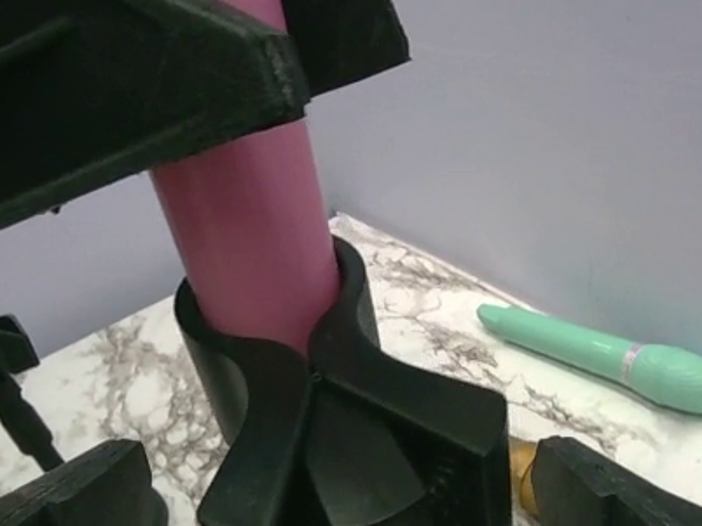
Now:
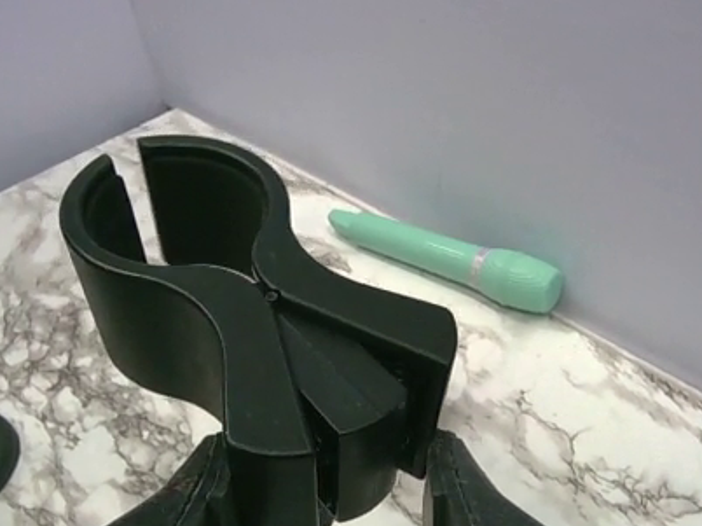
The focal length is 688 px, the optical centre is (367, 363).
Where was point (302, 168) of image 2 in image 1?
[457, 266]
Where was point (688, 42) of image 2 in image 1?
out of view
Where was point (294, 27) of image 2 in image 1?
[448, 133]
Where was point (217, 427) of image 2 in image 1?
hidden
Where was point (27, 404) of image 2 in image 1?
[179, 481]
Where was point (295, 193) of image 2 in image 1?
[447, 288]
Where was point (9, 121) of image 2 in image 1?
hidden
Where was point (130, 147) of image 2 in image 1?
hidden
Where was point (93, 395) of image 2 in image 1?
hidden
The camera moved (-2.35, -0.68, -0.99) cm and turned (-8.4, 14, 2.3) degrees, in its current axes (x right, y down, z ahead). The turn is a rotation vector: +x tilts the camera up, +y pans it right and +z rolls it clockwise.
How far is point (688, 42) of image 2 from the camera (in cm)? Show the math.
Same point in image 1: out of view, so can't triangulate
Estimated depth ≈ 37.6 cm
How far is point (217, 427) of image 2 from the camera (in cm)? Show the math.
Same point in image 1: hidden, so can't triangulate
Estimated depth ≈ 52.5 cm
